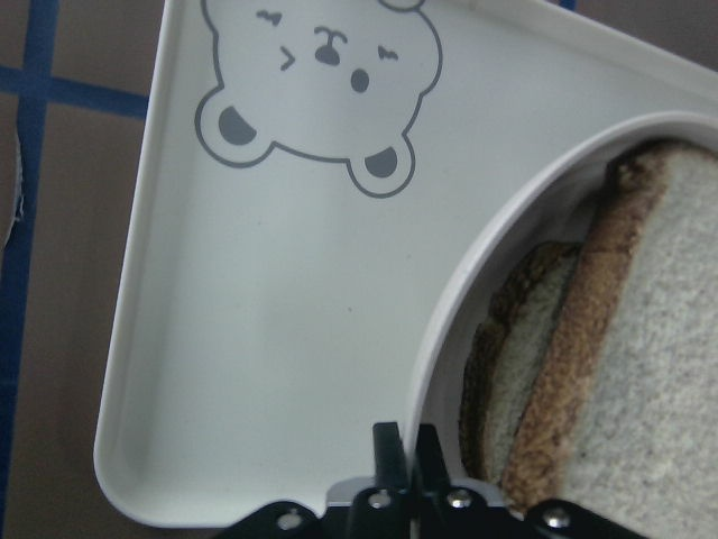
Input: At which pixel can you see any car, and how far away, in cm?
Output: I can't see the car here.
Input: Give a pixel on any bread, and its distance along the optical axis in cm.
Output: <650, 338>, 17 cm
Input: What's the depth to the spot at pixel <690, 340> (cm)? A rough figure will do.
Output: I'd estimate 18 cm.
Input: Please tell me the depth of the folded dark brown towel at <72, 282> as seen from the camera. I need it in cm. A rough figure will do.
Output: I'd need a view that shows the folded dark brown towel, and this one doesn't.
